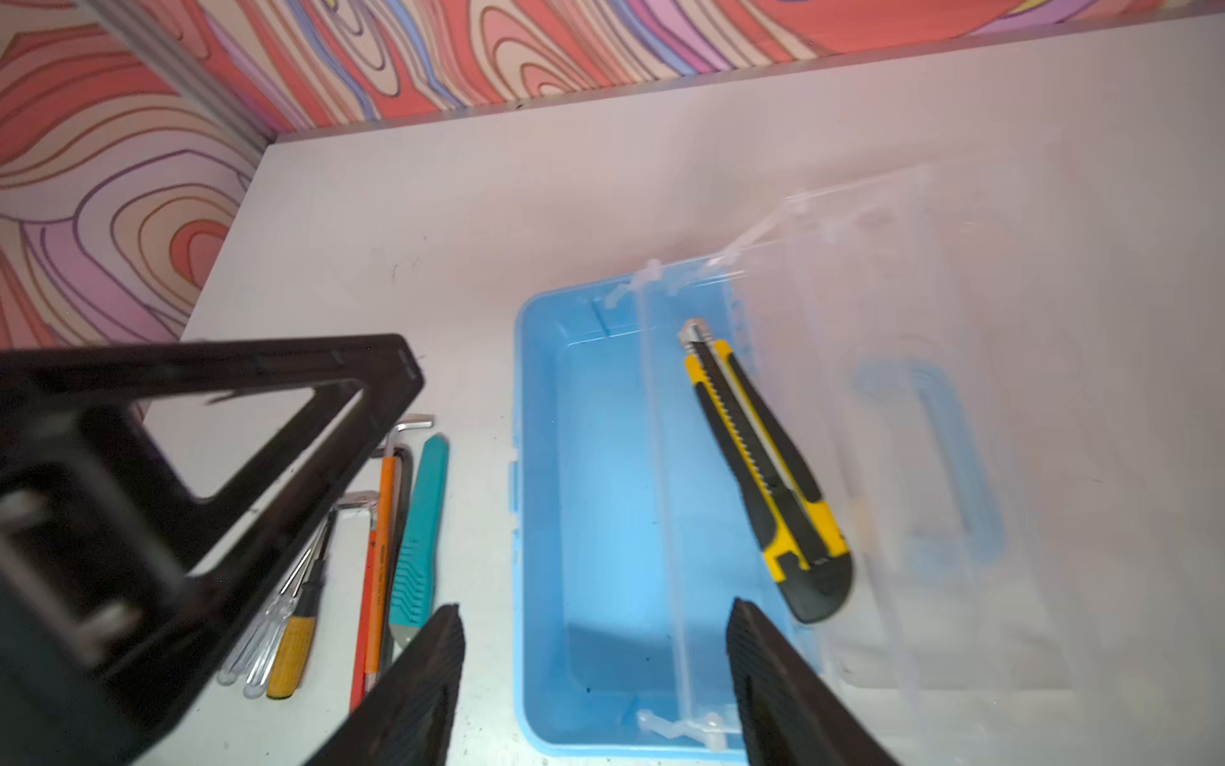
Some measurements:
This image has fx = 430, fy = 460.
**Any idea how wide the yellow-and-black utility knife is? Use cm.**
3.5 cm

**Depth of the tool kit box from the viewer? Use cm.**
24.5 cm

**Where along the depth axis is the yellow-and-black utility knife, counting from the camera? Use cm.**
20.8 cm

**Checking: how far is the blue handle at pixel <415, 567> from my camera right now? Use cm.**
34.4 cm

